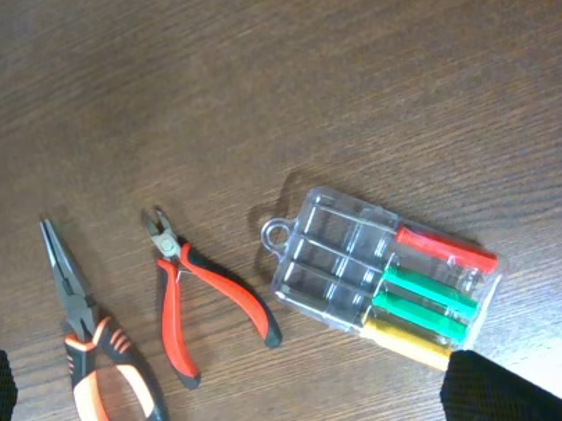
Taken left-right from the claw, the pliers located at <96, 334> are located 8.3 centimetres left.
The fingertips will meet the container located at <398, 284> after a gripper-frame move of 9.6 centimetres right, 7.3 centimetres down and 14.1 centimetres forward.
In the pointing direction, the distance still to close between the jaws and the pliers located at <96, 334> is 15.3 centimetres.
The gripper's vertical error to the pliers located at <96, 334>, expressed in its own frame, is 11.9 centimetres down.
